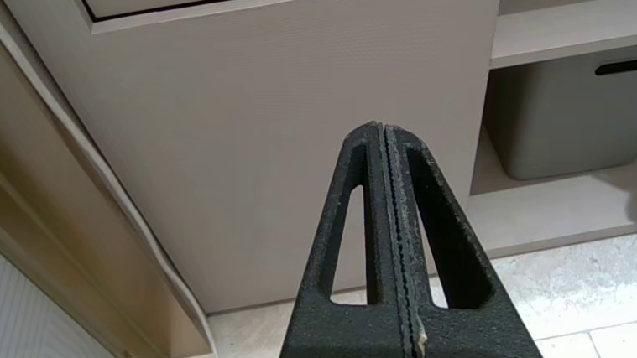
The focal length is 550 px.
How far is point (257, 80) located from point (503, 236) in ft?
1.75

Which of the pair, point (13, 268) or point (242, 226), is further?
point (242, 226)

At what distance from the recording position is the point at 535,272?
87.8 cm

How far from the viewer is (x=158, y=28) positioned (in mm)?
477

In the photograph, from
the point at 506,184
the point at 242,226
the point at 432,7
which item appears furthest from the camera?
the point at 506,184

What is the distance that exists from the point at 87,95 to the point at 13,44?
0.356ft

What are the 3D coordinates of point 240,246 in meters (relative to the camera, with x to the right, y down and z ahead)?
(-0.110, 0.094, 0.765)

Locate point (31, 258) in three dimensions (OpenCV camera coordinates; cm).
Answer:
(-30.1, 8.3, 57.9)

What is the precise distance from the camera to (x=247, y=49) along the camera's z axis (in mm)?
506

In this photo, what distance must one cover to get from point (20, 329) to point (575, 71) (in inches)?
28.74

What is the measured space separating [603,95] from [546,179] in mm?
205

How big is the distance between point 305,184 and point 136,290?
28.1 cm

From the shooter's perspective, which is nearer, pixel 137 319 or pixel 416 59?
pixel 416 59

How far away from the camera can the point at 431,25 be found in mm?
506

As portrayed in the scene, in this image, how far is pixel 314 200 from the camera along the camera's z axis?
0.69m

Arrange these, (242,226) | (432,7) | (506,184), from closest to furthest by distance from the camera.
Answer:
(432,7) < (242,226) < (506,184)

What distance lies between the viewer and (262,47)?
0.51 metres

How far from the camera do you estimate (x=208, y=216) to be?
701mm

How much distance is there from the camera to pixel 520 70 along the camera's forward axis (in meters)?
0.77

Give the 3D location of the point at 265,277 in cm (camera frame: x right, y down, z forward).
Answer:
(-8.2, 15.0, 83.9)

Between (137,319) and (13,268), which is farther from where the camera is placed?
(137,319)

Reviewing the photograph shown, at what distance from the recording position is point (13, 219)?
55.2cm

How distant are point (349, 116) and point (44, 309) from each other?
392 mm
